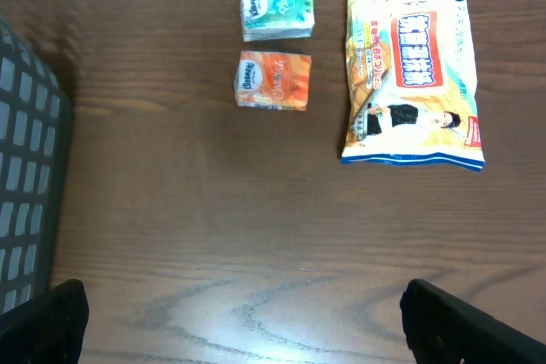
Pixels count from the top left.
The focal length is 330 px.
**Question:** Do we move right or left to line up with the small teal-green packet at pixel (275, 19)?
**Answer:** right

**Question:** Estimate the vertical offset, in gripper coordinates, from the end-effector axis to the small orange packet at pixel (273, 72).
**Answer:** up 27 mm

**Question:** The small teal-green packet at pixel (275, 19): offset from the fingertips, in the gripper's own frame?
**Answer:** right 35 mm, up 75 mm, forward 301 mm

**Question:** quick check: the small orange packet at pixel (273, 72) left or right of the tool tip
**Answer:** right

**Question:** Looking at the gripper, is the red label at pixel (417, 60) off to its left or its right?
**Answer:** right

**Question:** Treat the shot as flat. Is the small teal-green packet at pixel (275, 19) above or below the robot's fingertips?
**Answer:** above

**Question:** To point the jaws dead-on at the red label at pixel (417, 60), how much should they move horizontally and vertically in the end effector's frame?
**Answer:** right 170 mm, up 40 mm

